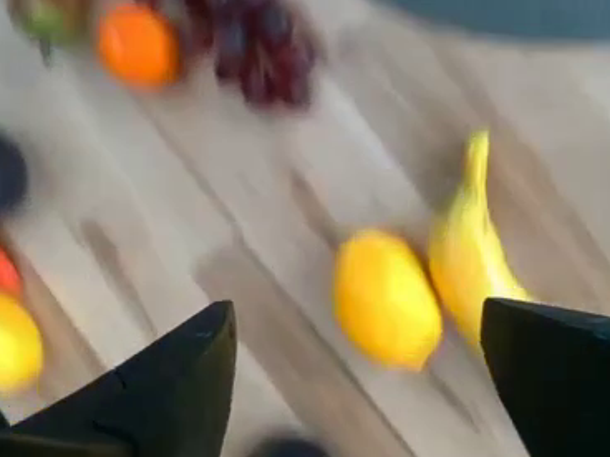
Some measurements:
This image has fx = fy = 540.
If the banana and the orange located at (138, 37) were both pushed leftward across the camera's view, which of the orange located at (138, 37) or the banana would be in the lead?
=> The orange.
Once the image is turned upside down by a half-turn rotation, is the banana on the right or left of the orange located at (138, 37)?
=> Left.
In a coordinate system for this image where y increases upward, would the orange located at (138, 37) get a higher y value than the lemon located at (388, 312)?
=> Yes.
